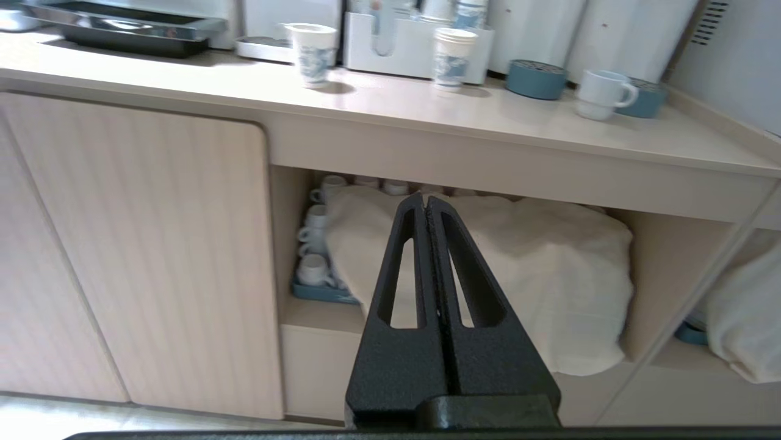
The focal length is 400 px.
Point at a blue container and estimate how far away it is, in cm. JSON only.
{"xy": [535, 78], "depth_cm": 77.4}
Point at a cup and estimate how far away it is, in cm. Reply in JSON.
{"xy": [606, 84], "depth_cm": 67.3}
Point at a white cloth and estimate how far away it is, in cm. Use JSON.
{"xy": [554, 245], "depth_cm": 86.4}
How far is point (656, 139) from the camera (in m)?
0.67
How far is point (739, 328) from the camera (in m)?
0.92
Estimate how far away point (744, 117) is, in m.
0.79
